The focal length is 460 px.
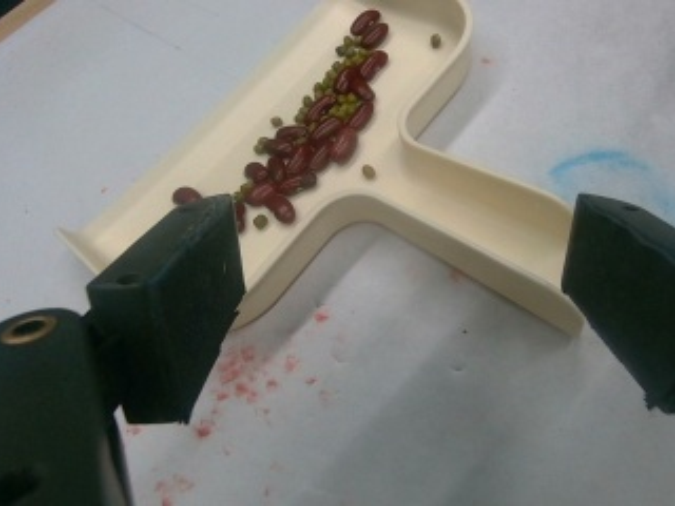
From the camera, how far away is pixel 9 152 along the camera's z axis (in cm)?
26.6

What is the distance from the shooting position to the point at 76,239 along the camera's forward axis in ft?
0.693

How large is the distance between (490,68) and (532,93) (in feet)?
0.076

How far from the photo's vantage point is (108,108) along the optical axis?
0.845 ft

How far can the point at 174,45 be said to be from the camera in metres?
0.269

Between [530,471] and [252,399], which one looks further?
[252,399]

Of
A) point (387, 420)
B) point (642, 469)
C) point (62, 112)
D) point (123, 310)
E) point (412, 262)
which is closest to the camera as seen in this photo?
point (123, 310)

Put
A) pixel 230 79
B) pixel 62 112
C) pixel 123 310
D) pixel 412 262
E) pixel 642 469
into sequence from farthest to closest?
pixel 62 112 > pixel 230 79 > pixel 412 262 > pixel 642 469 > pixel 123 310

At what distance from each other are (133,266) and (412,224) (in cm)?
9.2

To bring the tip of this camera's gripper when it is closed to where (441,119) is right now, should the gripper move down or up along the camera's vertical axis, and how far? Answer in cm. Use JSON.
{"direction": "up", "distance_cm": 4.9}

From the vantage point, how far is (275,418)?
0.465 feet

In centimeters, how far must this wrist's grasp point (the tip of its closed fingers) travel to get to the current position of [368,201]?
5.4

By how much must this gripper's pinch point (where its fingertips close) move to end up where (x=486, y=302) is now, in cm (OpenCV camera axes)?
(3.1, 2.0, 3.1)

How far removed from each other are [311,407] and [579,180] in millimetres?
114

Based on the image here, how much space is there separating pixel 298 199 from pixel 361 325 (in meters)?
0.060

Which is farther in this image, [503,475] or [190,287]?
[503,475]

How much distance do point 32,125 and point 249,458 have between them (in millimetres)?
237

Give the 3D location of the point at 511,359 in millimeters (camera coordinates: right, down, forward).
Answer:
(50, 31, 127)

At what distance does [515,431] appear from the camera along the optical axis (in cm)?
11.8

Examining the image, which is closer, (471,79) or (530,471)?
(530,471)

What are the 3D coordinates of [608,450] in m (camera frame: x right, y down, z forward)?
(0.068, 0.050, 0.109)

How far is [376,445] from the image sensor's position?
128 mm

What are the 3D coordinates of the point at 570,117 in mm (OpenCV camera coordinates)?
(85, -50, 160)

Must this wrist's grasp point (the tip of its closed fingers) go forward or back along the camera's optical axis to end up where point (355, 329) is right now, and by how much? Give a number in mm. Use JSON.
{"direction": "forward", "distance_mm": 41}

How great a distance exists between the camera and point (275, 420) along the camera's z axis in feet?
0.464

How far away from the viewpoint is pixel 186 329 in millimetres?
83

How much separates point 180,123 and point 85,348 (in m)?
0.183
